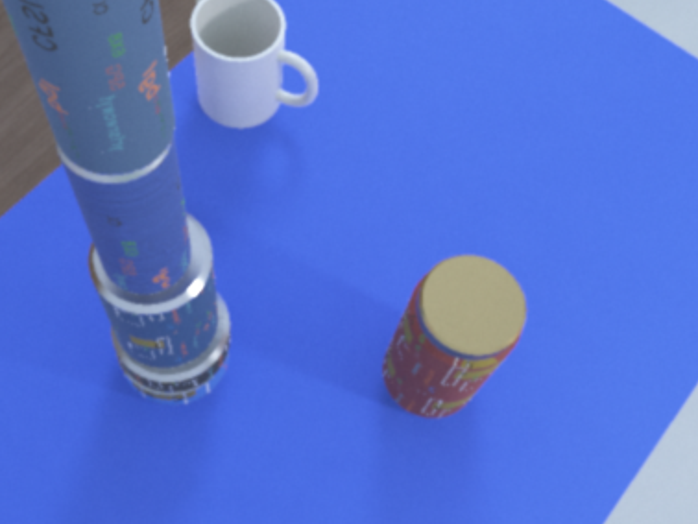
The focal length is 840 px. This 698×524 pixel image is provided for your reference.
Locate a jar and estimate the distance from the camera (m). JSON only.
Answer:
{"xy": [453, 334], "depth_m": 0.529}

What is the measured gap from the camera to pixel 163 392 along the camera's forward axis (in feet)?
1.98

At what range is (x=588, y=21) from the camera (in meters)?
0.85

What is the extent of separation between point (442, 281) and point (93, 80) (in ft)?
0.97

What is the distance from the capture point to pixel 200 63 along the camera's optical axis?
2.296 feet

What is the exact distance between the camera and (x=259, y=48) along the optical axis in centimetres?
76.5

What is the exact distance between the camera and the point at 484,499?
2.088 feet

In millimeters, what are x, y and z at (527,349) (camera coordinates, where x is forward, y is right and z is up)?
(693, 146, -72)

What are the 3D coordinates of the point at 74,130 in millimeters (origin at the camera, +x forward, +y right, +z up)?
(333, -109, 52)

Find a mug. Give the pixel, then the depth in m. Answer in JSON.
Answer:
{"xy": [244, 80], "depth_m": 0.696}

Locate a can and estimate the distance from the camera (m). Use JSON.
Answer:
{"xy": [80, 2], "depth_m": 0.269}

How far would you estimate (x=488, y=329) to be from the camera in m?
0.53

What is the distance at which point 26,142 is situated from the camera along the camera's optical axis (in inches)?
49.45

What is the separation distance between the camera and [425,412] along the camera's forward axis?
64.1 centimetres
